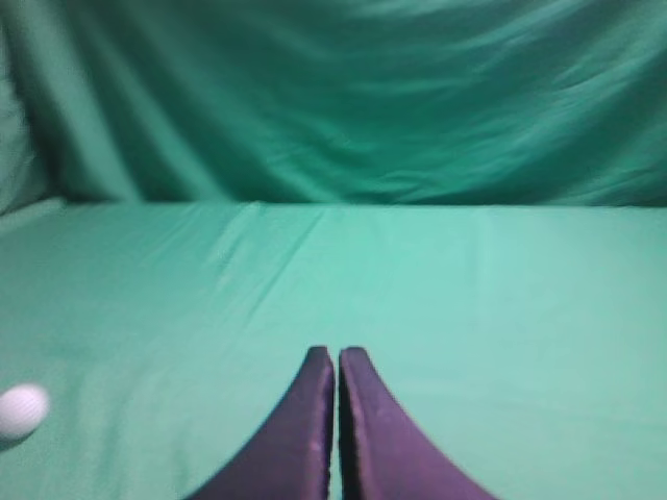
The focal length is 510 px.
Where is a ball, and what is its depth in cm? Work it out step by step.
Pixel: (21, 409)
Edge pixels: (25, 383), (25, 438)
Span in the image = 438 - 383 = 55 px
Physical span ≈ 4.4 cm
Distance = focal length * physical span / span in the image = 510 * 4.4 / 55 = 40.8 cm
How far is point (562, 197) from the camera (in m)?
0.679
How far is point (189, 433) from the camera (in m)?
0.414
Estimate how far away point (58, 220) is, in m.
0.873
